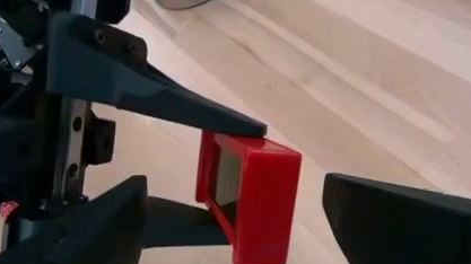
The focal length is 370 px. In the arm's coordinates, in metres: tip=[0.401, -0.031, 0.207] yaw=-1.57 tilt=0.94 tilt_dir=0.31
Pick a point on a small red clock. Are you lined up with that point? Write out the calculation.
Small red clock: at (250, 199)
Where the gripper would land, going straight down: (240, 192)
Gap right in the image ≈ 0.003 m
Gap up in the image ≈ -0.002 m
Image right, in the arm's axes = (cos(yaw), sin(yaw)) = (cos(-1.57), sin(-1.57)) = (0.001, -1.000)
Image up, in the arm's axes = (-sin(yaw), cos(yaw)) = (1.000, 0.001)
Move = gap right · image right + gap up · image up = 0.003 · (0.001, -1.000) + (-0.002) · (1.000, 0.001) = (-0.002, -0.003) m
New position = tip + move = (0.401, -0.031) + (-0.002, -0.003) = (0.399, -0.034) m
Length of the move = √((-0.002)² + (-0.003)²) = 0.004 m
Lined up (within 0.02 m)? 0.004 < 0.02, so yes
